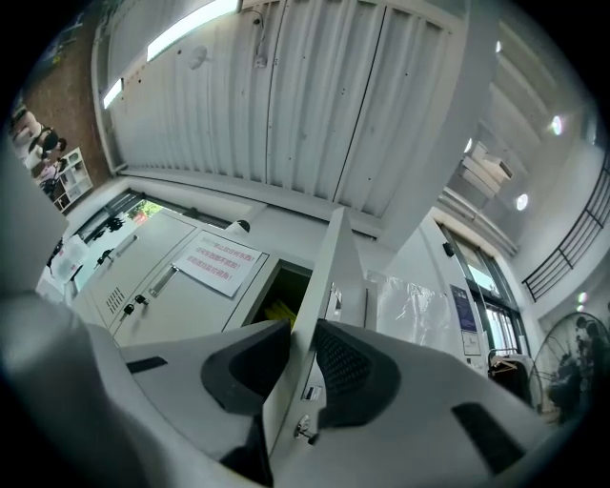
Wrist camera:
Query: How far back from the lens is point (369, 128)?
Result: 33.7 inches
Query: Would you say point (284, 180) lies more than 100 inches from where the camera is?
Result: no
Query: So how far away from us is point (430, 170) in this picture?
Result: 27.8 inches
